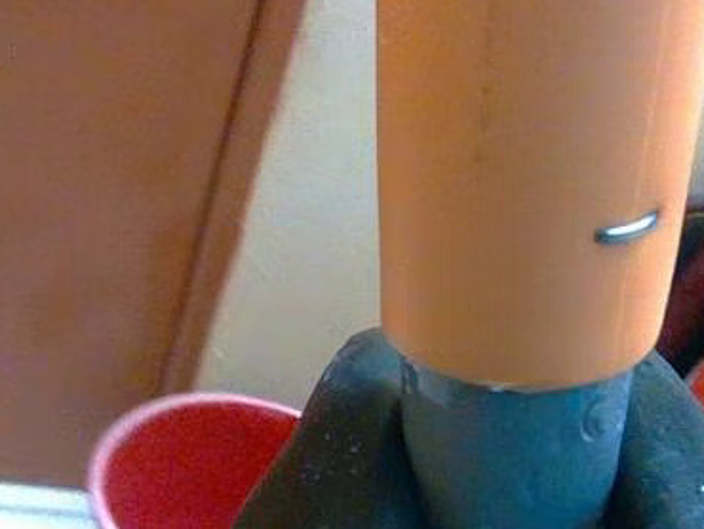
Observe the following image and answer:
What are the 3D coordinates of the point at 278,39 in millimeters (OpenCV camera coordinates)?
(-64, -205, 736)

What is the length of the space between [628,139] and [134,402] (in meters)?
0.942

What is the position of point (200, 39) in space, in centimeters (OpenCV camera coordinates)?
(-13.3, -20.1, 73.0)

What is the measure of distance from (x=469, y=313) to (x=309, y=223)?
79.6cm

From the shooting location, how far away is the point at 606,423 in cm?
6.1

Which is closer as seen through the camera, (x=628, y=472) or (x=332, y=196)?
(x=628, y=472)

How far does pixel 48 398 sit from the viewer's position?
0.918 metres

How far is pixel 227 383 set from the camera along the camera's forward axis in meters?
0.951

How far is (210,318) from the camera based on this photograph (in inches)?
35.34

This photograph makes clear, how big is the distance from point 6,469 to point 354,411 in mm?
1012

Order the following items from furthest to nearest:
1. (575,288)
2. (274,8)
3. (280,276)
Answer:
1. (280,276)
2. (274,8)
3. (575,288)

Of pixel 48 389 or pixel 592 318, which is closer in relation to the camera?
pixel 592 318

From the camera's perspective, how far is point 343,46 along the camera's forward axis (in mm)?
753

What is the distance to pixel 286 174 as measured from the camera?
0.818m

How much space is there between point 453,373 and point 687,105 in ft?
0.089

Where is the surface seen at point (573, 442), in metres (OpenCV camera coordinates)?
(0.018, 0.014, 0.060)

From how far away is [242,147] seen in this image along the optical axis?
2.594ft

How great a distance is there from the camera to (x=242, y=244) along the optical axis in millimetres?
855

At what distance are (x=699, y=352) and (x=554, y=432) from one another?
83.8cm

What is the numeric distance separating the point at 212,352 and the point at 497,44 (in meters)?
0.890

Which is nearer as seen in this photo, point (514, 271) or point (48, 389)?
point (514, 271)

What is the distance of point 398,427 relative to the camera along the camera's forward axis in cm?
7.0

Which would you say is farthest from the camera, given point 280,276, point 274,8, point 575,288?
point 280,276
